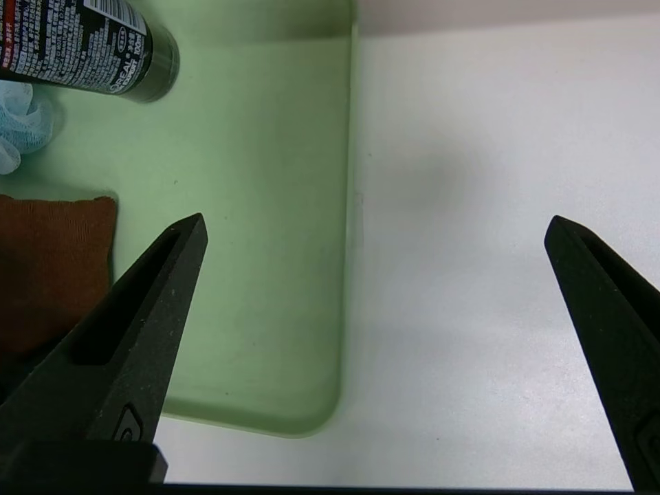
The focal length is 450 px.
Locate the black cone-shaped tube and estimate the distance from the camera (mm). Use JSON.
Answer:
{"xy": [30, 41], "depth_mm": 195}

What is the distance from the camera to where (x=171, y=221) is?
0.928 ft

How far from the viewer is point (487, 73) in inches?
9.34

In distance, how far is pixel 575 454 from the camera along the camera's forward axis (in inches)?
9.01

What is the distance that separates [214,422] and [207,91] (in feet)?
0.67

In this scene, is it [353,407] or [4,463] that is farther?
[353,407]

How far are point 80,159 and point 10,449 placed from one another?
0.28 m

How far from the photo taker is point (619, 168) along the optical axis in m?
0.22

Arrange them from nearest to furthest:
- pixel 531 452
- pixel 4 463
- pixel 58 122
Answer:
pixel 4 463 → pixel 531 452 → pixel 58 122

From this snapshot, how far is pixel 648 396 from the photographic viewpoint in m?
0.08

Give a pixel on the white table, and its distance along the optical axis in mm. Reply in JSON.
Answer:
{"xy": [544, 138], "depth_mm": 230}

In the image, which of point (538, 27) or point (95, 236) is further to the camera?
point (95, 236)

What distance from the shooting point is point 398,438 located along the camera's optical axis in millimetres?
252

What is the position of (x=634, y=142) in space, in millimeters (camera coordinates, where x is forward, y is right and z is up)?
(220, 152, 52)

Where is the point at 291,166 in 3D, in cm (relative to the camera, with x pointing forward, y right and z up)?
(26.3, -2.2, 4.7)

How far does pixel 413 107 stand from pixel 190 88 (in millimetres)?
137

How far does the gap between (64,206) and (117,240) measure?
0.04 metres

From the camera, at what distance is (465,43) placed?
240mm

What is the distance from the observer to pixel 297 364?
26.6cm
